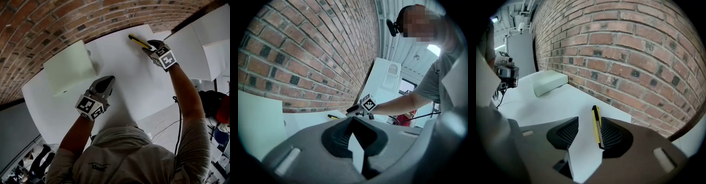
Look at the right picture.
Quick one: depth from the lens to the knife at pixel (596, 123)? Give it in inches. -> The depth is 6.9 in.
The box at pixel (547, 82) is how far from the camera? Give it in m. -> It's roughly 0.271 m from the lens.
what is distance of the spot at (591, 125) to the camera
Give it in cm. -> 18.2 cm or so.
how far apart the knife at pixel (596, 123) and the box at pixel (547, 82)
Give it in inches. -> That's roughly 13.3 in.
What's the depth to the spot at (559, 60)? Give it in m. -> About 0.369 m from the camera.
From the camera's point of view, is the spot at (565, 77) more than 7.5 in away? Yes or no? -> Yes
